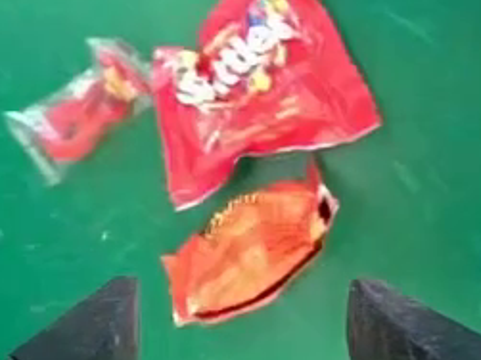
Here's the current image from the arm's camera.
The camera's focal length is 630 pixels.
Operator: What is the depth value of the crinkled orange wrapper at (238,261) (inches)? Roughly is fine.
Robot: approximately 9 inches
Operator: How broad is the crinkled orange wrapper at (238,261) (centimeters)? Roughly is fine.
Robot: approximately 4 centimeters
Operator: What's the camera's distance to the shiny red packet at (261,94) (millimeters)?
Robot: approximately 225 millimeters
